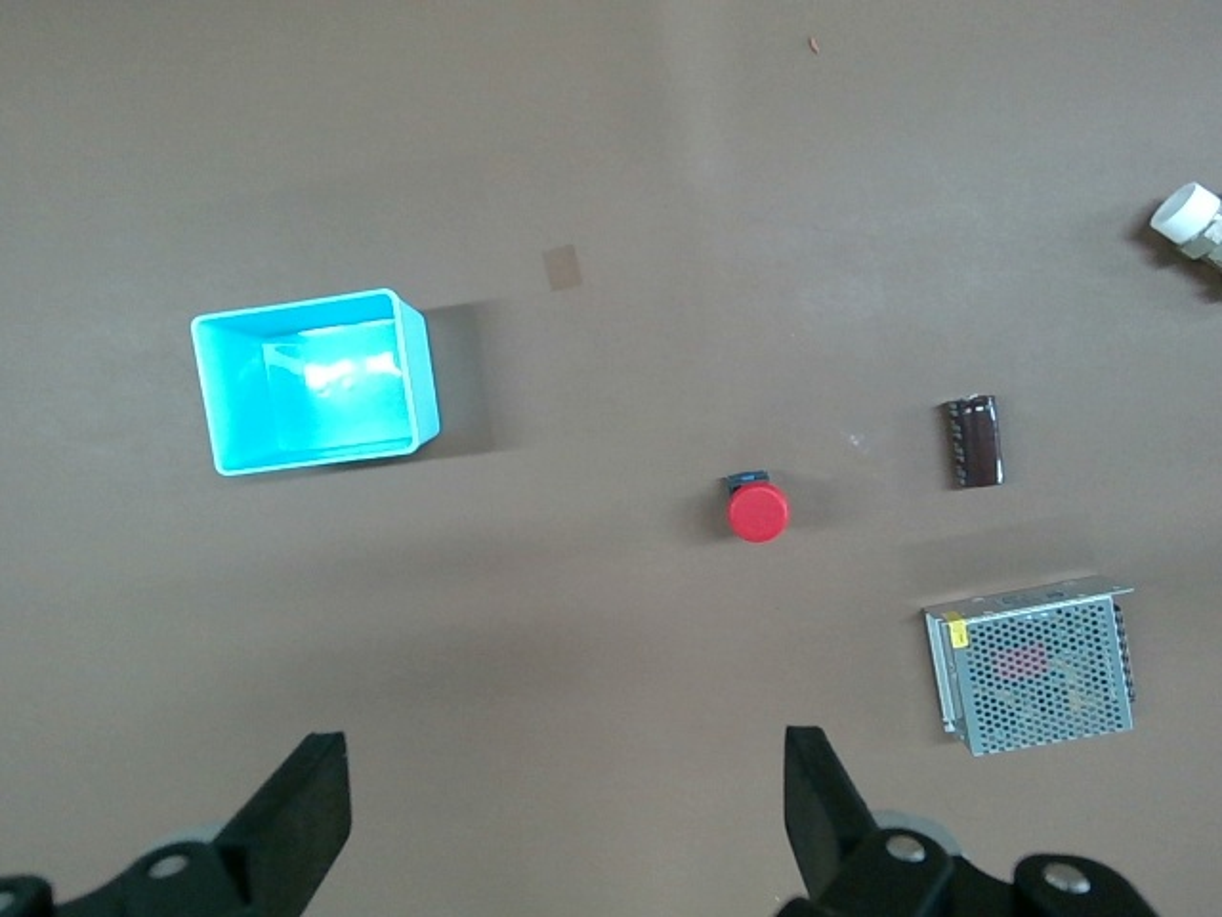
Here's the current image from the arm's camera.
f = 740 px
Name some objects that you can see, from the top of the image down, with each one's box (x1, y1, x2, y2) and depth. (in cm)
- blue plastic bin: [191, 288, 439, 476], 55.9 cm
- black electronic component: [943, 395, 1004, 489], 50.7 cm
- red push button: [727, 481, 789, 543], 46.9 cm
- metal power supply: [924, 577, 1134, 755], 50.7 cm

